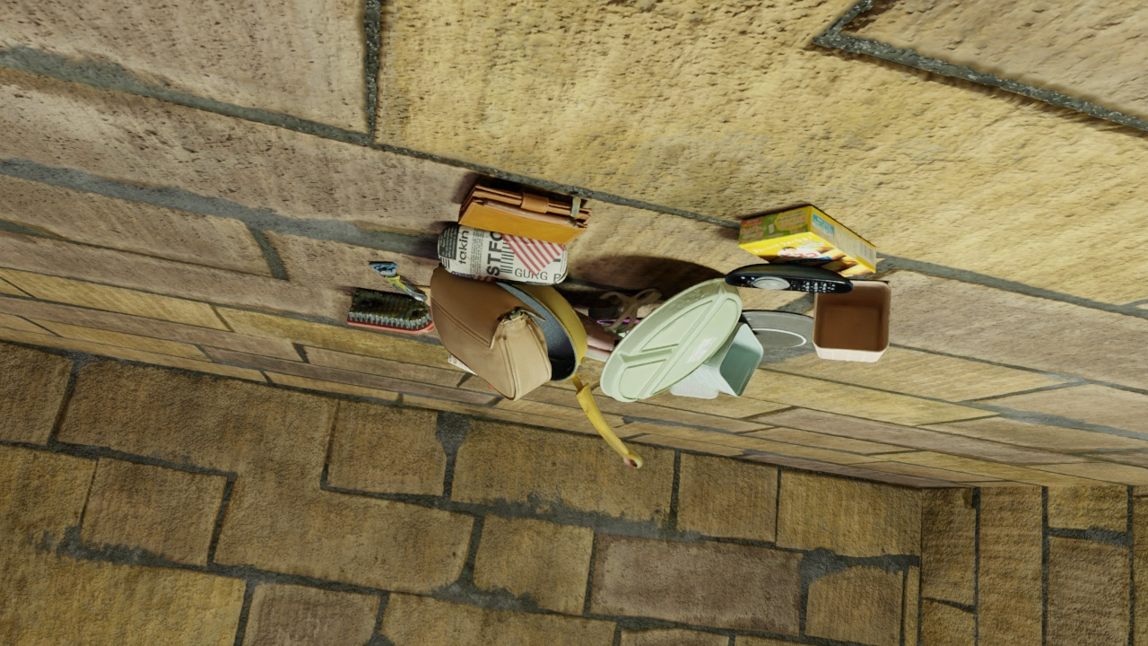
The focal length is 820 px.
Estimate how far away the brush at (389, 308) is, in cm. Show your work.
Opposite edges: (348, 312), (432, 323)
Physical size across the view ≈ 14.7 cm
Apparent size = √((432 − 348)² + (323 − 312)²) = 85 px
Distance = focal length × physical size / apparent size = 820 × 14.7 / 85 = 141.8 cm
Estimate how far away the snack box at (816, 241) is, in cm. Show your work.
Opposite edges: (740, 223), (876, 249)
Physical size across the view ≈ 14.8 cm
Apparent size = √((876 − 740)² + (249 − 223)²) = 138 px
Distance = focal length × physical size / apparent size = 820 × 14.8 / 138 = 87.9 cm
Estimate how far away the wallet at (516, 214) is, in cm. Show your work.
Opposite edges: (462, 203), (586, 224)
Physical size across the view ≈ 13.9 cm
Apparent size = √((586 − 462)² + (224 − 203)²) = 126 px
Distance = focal length × physical size / apparent size = 820 × 13.9 / 126 = 90.5 cm
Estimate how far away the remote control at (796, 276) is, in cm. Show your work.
Opposite edges: (725, 275), (853, 285)
Physical size across the view ≈ 14.1 cm
Apparent size = √((853 − 725)² + (285 − 275)²) = 128 px
Distance = focal length × physical size / apparent size = 820 × 14.1 / 128 = 90.3 cm
